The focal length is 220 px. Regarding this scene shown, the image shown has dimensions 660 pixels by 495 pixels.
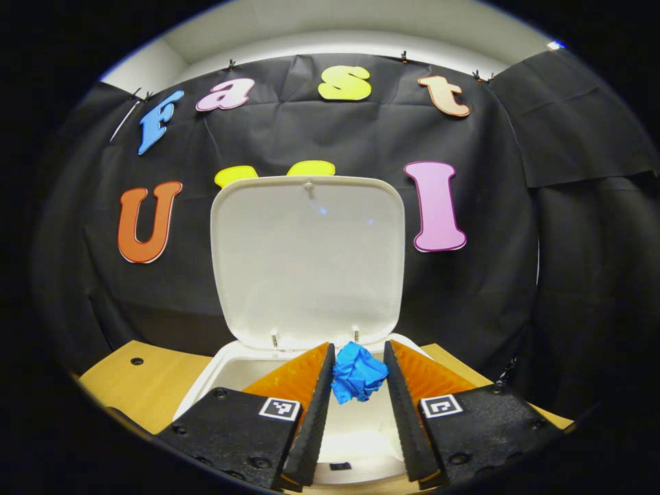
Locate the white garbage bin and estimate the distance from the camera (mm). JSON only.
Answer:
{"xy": [224, 368], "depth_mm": 147}

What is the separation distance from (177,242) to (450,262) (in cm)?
75.9

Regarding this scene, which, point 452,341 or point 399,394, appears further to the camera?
point 452,341

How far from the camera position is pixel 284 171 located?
21.46 inches

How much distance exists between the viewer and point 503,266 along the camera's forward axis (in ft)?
1.590

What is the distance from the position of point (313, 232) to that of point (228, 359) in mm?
155

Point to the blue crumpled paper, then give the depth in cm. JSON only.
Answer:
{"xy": [359, 372], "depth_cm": 10.6}

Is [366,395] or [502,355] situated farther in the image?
[502,355]

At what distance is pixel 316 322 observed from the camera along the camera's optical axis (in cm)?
20.2

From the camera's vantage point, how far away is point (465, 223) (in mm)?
545

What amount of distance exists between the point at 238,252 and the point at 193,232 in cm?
43.1

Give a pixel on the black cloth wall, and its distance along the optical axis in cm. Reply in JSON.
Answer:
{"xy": [507, 274], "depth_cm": 47.6}

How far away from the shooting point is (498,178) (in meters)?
0.520

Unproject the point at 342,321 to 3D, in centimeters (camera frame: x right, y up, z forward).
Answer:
(1.0, -8.2, 20.4)

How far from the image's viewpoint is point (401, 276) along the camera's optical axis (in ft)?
0.672

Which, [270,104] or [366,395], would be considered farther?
[270,104]

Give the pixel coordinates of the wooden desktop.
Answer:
(128, 379)

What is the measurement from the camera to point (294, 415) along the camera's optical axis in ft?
0.179

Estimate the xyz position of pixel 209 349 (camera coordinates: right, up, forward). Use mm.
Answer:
(-343, -307, 478)

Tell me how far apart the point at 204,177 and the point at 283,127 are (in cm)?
27.9

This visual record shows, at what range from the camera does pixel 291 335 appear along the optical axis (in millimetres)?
201
